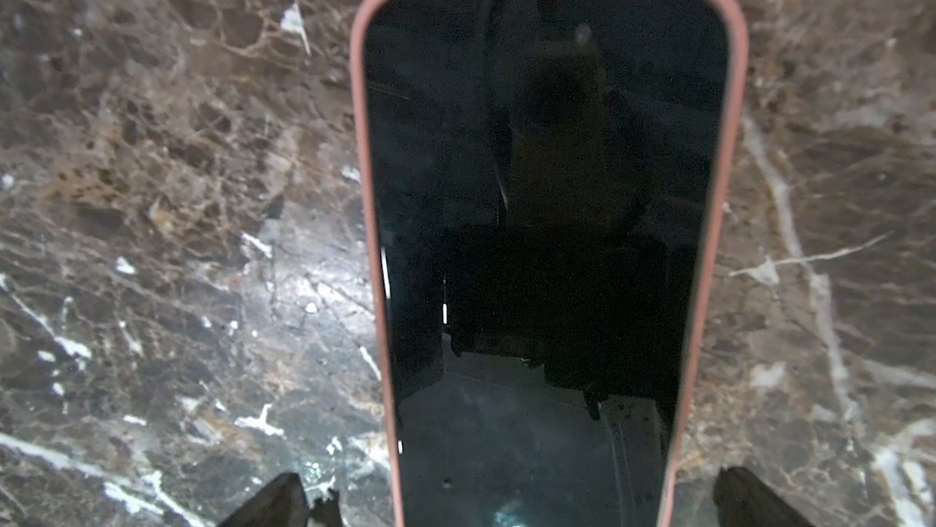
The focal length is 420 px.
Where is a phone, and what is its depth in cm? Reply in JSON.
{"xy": [548, 91], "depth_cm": 8.2}
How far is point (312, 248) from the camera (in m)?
0.106
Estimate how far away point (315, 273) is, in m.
0.108
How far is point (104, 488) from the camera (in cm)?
13.8
